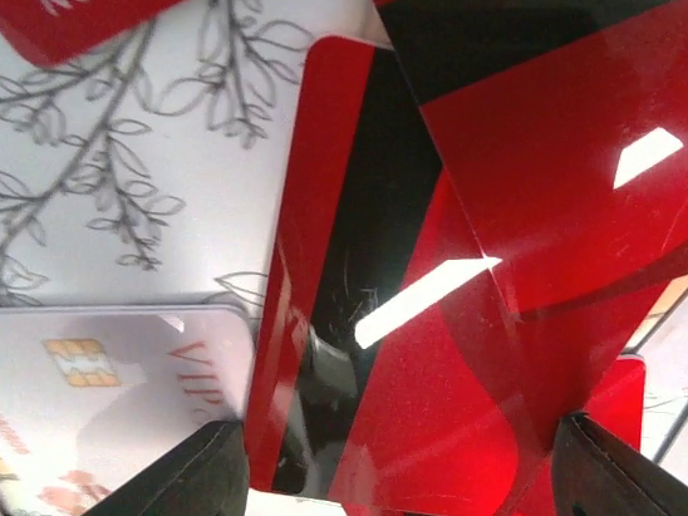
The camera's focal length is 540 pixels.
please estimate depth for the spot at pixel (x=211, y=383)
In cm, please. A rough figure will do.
9
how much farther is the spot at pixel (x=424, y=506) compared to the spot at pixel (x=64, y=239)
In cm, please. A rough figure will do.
3
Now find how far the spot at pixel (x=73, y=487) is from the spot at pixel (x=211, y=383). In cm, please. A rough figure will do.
5
